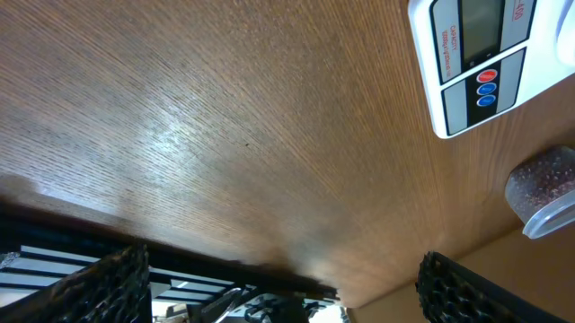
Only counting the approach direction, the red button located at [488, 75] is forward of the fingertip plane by 14 centimeters.
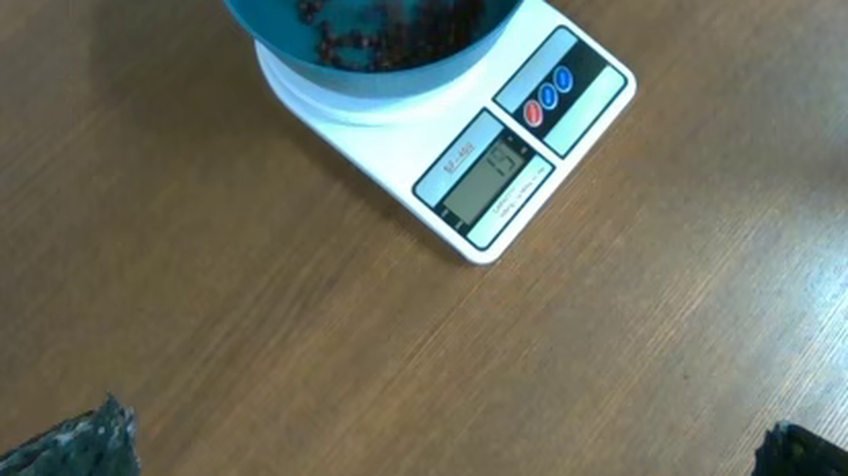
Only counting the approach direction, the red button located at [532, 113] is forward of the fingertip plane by 31 centimeters.
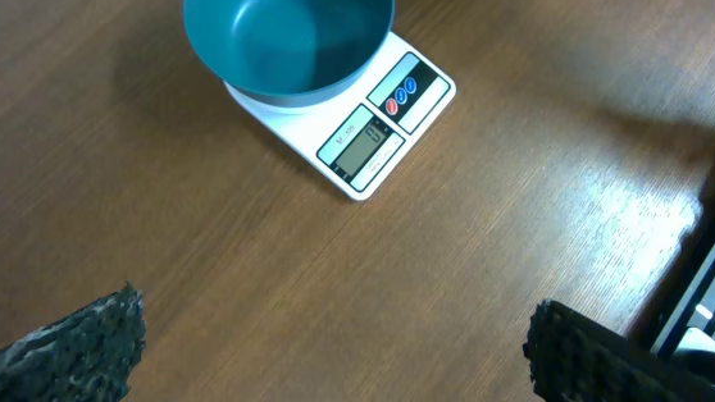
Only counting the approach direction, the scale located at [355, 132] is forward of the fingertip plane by 30 centimeters.
